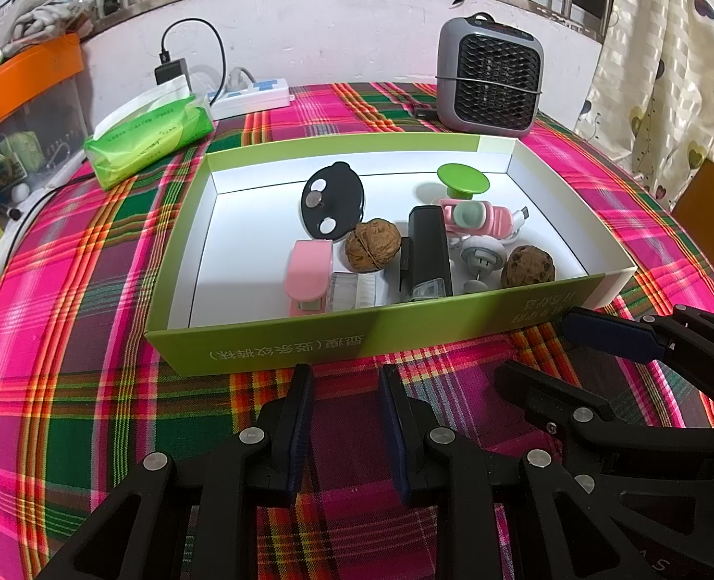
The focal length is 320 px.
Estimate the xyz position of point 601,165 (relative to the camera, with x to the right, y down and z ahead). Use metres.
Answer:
(0.322, -0.163, 0.307)

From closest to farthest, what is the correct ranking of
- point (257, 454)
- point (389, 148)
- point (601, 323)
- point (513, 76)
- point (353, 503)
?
point (257, 454) → point (353, 503) → point (601, 323) → point (389, 148) → point (513, 76)

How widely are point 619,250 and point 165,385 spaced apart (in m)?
0.249

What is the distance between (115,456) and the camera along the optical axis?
9.6 centimetres

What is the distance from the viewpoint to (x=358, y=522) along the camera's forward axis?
9.1cm

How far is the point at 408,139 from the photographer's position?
208mm

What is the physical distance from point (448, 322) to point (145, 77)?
23.47 inches

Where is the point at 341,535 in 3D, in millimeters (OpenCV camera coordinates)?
(-5, 86, 88)

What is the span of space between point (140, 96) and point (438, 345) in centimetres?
34.9

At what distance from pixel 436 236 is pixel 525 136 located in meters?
0.272

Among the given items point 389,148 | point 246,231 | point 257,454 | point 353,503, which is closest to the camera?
point 257,454

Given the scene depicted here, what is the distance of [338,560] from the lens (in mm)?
81

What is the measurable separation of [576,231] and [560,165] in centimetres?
16.1

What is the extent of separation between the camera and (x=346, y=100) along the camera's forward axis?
0.374m

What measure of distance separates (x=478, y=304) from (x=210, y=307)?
12.3 cm

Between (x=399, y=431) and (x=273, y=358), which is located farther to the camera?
(x=273, y=358)

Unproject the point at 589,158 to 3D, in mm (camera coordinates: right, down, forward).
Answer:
(308, -173, 315)

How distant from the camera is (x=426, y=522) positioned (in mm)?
91

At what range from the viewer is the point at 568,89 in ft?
1.623

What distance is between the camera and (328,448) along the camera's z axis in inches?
4.32

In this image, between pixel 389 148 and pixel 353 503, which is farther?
pixel 389 148

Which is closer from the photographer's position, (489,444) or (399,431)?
(399,431)

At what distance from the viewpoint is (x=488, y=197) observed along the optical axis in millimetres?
217
